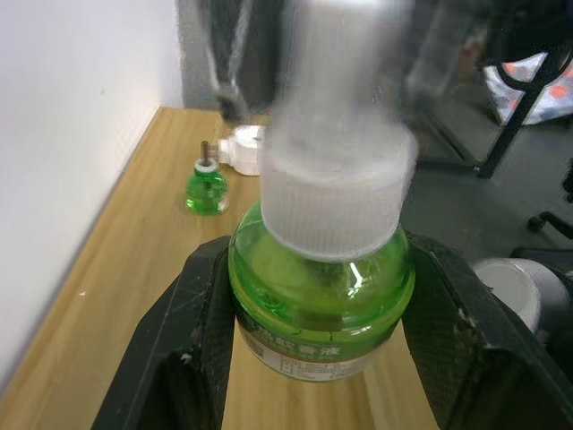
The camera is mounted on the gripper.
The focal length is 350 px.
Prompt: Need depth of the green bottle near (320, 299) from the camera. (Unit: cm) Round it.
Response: 7 cm

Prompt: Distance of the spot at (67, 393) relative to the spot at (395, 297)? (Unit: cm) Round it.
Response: 25 cm

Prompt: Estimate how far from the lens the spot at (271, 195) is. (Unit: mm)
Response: 60 mm

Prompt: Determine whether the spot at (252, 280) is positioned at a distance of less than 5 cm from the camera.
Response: no

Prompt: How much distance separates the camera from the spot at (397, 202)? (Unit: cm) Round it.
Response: 6 cm

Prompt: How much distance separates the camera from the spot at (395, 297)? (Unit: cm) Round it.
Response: 7 cm

